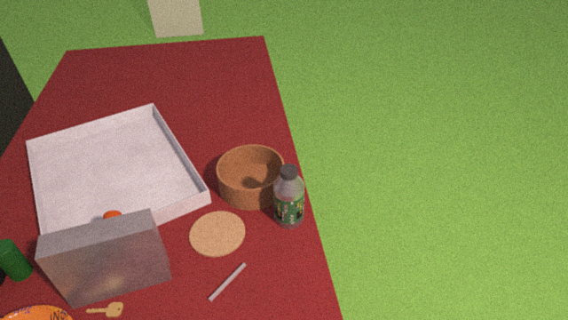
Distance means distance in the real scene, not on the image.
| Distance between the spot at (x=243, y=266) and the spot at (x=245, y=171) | 9.3 in |
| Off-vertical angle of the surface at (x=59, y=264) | 0° |
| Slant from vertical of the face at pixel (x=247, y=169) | 89° |
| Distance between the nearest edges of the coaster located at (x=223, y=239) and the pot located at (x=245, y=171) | 0.7 in |
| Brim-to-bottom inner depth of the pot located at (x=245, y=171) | 2.0 in |
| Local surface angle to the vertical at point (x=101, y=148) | 90° |
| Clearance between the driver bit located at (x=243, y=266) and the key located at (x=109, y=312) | 5.2 in |
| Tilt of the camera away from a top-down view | 48° |
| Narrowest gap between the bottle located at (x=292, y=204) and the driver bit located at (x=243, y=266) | 4.0 in |
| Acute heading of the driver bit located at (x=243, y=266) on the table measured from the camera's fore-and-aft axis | 38° |
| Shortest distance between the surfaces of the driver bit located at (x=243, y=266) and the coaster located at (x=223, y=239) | 1.3 in |
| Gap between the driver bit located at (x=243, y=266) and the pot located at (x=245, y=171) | 4.8 in |
